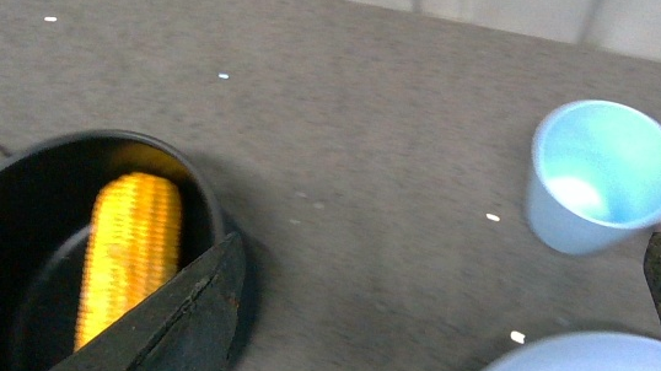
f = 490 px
Straight-line range from the fingertips to the corn: 25.2 cm.
